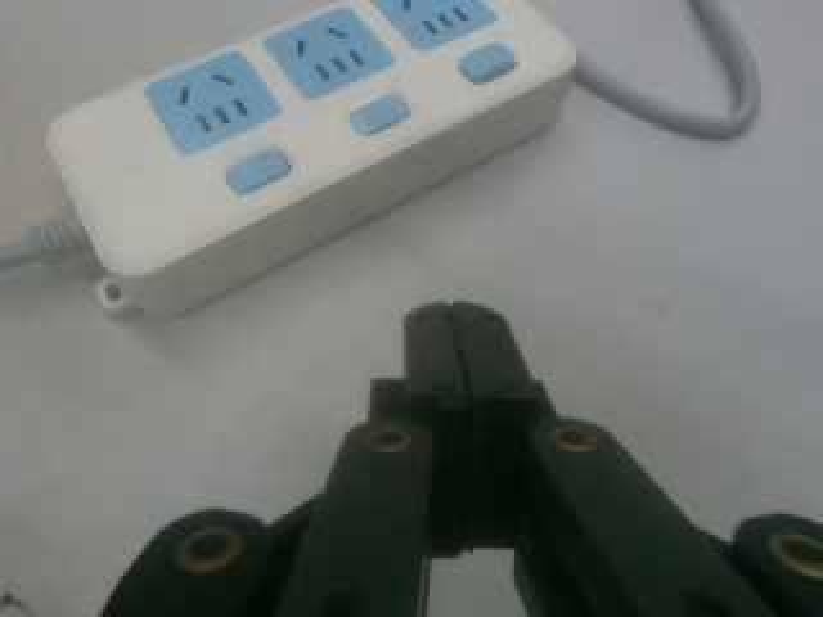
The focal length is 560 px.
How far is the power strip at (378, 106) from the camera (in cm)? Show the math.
Real span ≈ 16.5 cm
Endpoints: (85, 228), (558, 33)
Apparent span = √((558 - 85)² + (228 - 33)²) = 512 px
Distance = focal length · real span / apparent span = 560 · 16.5 / 512 = 18.0 cm
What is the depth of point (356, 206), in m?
0.181
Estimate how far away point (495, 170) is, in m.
0.203
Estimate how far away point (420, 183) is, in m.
0.191
